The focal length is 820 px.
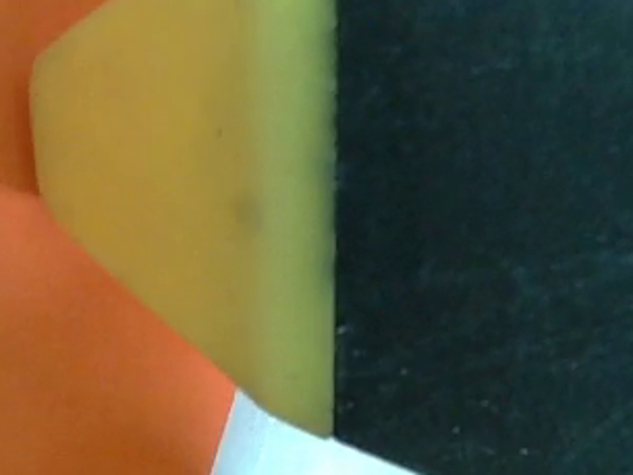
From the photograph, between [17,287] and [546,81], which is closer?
[546,81]

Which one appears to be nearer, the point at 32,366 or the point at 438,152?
the point at 438,152

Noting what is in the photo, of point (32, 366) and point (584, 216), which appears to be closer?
point (584, 216)

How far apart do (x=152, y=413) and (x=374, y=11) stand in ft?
0.197

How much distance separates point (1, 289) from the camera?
0.078 meters

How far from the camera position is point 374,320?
48 mm

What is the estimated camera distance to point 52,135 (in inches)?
2.83

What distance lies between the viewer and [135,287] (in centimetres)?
6.3

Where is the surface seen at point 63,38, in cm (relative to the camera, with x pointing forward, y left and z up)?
(6.8, 2.1, 1.6)

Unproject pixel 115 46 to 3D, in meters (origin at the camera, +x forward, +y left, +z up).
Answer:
(0.061, 0.015, 0.014)

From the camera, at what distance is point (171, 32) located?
55mm

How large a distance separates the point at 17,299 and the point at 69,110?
2.1 cm

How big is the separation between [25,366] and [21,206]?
16mm

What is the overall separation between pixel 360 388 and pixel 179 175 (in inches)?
0.77

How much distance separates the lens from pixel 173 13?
0.177 feet

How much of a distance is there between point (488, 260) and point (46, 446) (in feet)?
0.188

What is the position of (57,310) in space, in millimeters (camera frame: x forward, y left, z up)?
(82, 26, -7)

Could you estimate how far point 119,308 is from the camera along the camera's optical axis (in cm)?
8.6

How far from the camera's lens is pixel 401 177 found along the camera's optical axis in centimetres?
4.6

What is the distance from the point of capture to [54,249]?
0.265 ft
